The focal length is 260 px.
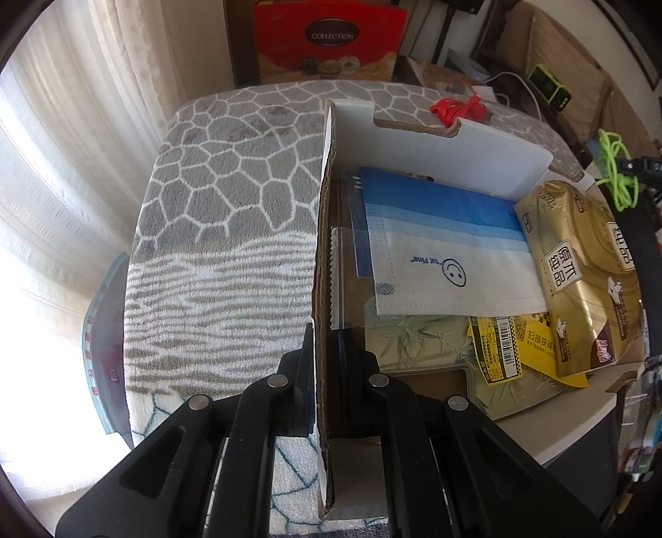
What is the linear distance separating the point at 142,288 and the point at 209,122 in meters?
0.161

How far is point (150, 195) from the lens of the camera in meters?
0.164

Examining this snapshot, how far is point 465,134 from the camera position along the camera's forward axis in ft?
0.408

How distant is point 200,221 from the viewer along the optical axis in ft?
0.511

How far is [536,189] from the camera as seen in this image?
0.461 feet

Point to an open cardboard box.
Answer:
[321,257]

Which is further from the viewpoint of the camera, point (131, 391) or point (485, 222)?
point (485, 222)

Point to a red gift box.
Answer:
(327, 42)

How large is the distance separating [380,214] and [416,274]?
3.9 centimetres

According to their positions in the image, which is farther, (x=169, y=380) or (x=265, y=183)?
(x=265, y=183)

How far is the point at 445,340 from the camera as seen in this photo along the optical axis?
0.121 m

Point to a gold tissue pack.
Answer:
(579, 269)

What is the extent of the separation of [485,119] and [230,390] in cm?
36.2

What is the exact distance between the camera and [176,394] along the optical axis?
0.375 ft

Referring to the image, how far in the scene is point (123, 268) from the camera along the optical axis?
309 mm

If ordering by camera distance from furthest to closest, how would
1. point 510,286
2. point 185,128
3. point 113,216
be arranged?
point 113,216
point 185,128
point 510,286

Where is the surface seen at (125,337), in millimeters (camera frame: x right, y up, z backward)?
(-135, -46, -125)

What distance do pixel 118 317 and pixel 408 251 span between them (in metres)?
0.459

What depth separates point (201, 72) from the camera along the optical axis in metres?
0.285

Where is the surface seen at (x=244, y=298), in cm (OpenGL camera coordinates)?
(-4.8, -1.7, -13.9)
